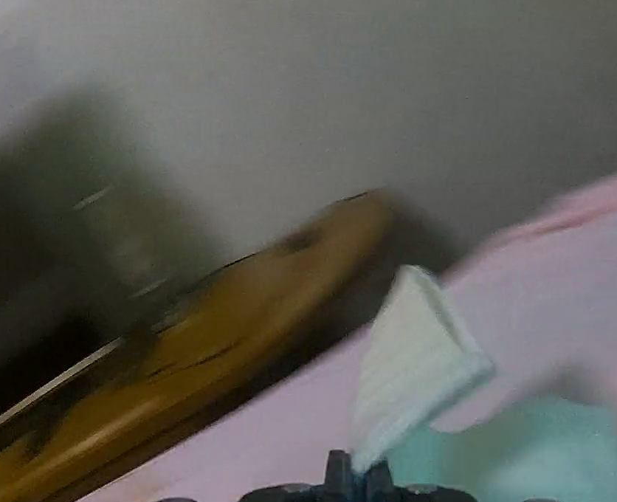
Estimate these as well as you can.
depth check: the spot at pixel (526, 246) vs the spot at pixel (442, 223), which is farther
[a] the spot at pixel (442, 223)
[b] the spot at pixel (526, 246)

[a]

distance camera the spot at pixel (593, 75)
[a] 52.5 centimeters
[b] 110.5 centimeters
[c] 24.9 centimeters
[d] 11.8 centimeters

[b]

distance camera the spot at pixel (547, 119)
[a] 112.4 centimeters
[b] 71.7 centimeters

[a]

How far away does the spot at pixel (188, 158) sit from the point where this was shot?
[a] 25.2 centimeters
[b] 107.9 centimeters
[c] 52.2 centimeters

[b]

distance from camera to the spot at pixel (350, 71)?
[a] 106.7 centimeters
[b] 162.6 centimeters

[a]

